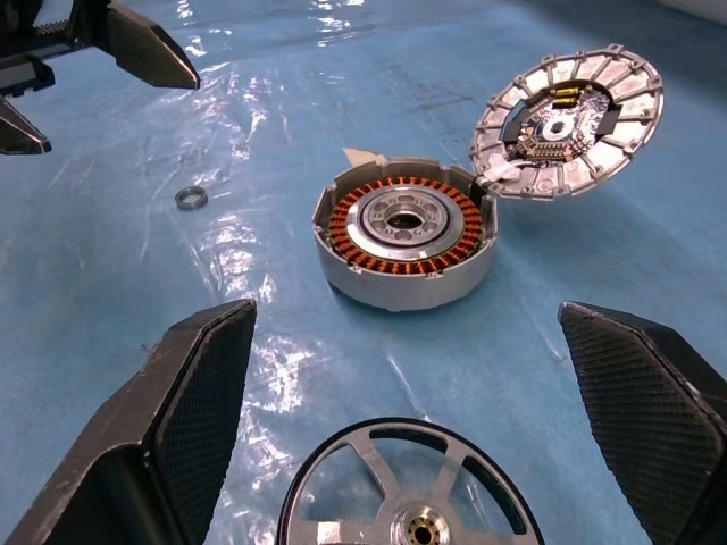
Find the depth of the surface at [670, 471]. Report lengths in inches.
2.7
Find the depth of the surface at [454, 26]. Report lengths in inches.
19.6
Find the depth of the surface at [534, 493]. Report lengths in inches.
6.4
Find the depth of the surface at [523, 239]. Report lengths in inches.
10.2
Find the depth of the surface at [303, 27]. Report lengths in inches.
20.3
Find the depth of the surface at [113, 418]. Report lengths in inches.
2.5
